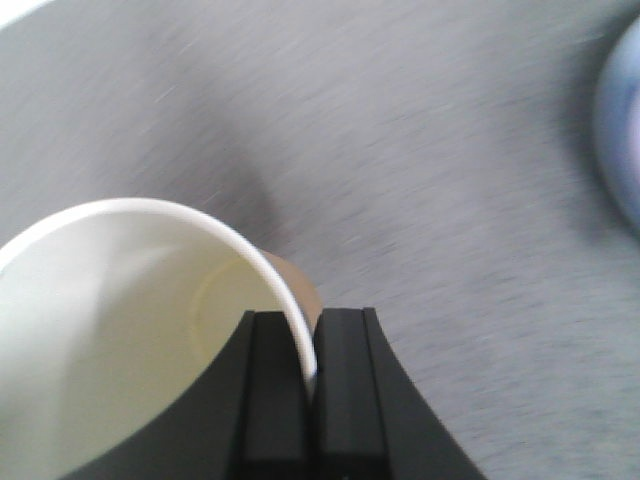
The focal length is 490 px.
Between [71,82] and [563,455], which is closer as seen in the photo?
[563,455]

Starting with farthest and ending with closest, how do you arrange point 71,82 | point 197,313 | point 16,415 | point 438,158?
point 71,82 → point 438,158 → point 197,313 → point 16,415

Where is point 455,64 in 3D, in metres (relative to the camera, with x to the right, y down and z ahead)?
(0.107, -0.113, 0.359)

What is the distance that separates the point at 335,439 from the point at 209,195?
302 mm

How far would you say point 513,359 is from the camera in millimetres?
305

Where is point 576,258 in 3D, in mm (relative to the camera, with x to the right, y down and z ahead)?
(169, 24, 313)

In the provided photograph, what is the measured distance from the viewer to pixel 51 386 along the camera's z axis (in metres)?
0.140

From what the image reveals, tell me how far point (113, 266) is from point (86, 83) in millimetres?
312

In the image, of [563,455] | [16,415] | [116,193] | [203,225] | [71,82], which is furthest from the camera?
[71,82]

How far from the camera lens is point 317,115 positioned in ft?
1.202

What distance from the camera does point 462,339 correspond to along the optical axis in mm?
312

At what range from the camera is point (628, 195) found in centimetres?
28.7

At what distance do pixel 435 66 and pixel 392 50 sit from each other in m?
0.035

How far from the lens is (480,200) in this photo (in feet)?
1.084

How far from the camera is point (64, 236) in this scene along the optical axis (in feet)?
0.398

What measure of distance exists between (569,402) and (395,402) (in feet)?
0.880

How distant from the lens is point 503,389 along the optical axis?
30.1 cm

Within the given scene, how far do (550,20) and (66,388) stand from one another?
37.3 centimetres

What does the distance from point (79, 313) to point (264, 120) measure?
0.249m

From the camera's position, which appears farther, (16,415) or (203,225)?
(16,415)

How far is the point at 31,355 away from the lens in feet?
0.446

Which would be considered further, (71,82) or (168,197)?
(71,82)

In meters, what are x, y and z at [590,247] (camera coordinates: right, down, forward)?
(0.178, 0.017, 0.313)
